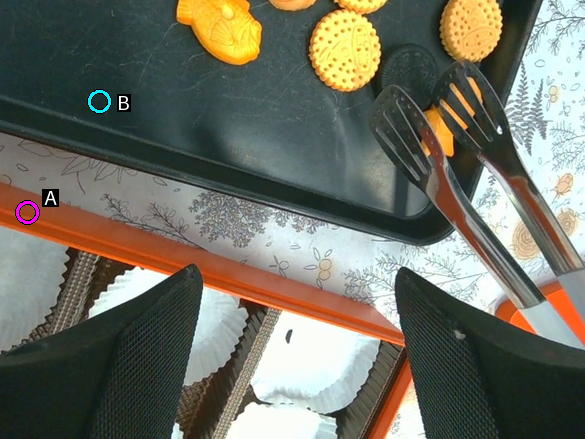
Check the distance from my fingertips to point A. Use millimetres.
137 mm

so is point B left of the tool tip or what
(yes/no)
yes

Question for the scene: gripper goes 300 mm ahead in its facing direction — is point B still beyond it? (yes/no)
no

